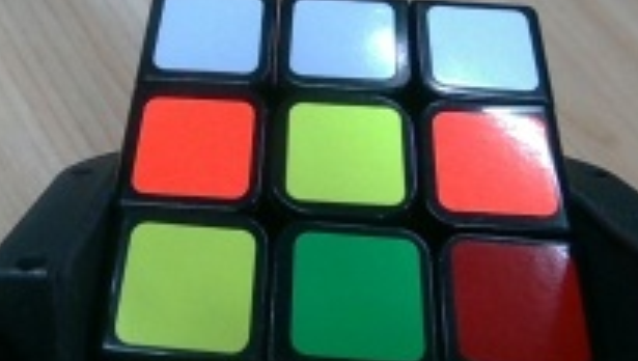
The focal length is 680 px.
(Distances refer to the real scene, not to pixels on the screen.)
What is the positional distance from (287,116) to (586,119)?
19.2 centimetres

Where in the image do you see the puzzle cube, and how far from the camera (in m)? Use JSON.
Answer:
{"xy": [350, 185], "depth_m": 0.074}

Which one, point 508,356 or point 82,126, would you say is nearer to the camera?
point 508,356

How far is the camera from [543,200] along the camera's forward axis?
7.6 cm

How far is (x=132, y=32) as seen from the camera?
0.19 m

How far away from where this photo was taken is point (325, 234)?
0.234ft

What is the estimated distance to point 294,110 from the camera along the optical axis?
0.08 m

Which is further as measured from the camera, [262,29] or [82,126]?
[82,126]

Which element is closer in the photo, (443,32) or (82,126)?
(443,32)

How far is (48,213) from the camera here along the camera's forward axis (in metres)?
0.07

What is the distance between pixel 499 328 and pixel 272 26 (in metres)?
0.04

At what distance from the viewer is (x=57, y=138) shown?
0.17 meters

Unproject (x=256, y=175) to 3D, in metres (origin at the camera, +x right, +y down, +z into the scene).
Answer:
(-0.007, -0.001, 0.074)

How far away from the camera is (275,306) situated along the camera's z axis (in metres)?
0.07

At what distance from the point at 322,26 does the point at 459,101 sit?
19 millimetres

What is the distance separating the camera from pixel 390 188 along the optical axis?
7.4cm

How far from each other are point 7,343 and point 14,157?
109 mm

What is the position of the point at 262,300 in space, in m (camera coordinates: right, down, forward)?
(-0.006, 0.012, 0.068)
